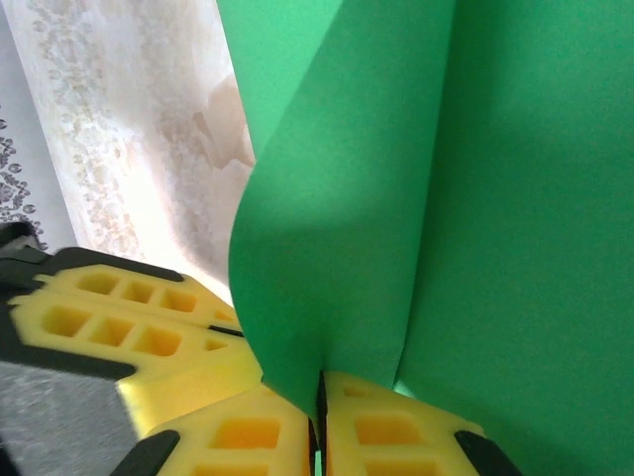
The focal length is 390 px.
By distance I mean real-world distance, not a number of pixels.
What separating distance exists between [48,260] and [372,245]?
10.3 cm

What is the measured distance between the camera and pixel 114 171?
0.870 ft

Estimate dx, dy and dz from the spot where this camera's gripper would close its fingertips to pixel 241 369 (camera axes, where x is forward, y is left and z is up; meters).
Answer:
(0.014, 0.022, 0.000)

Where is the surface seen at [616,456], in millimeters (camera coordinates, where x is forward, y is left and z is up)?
(61, -47, -34)

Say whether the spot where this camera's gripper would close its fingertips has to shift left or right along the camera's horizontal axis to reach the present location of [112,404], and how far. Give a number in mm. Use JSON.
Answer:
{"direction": "left", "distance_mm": 47}

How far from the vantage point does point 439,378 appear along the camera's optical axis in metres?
0.084

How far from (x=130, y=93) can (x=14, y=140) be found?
0.467m

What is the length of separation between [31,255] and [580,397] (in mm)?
143

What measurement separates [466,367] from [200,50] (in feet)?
0.397

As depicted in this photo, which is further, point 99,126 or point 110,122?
point 99,126

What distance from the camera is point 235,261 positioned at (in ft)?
0.226

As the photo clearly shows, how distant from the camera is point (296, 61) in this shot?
0.287ft

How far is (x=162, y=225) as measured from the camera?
214 mm

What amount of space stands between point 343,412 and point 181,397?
0.047 m

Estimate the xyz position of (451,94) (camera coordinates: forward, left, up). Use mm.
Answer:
(65, -22, 25)

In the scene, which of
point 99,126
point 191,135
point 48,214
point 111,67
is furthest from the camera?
point 48,214

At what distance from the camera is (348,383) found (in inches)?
3.20

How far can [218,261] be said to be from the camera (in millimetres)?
167

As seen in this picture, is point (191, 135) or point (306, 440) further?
point (191, 135)

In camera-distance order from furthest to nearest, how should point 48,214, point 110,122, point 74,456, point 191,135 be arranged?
1. point 48,214
2. point 110,122
3. point 191,135
4. point 74,456

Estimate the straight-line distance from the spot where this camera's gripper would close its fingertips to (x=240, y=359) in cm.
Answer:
2.5

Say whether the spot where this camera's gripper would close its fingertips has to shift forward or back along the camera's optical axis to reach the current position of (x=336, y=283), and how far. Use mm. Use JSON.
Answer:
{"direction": "back", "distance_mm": 18}

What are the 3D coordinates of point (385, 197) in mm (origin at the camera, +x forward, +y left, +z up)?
(70, -12, 8)

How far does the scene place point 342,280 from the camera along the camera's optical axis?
0.248 ft

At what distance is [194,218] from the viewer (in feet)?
0.571

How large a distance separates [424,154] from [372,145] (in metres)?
0.010

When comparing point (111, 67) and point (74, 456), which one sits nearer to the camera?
point (74, 456)
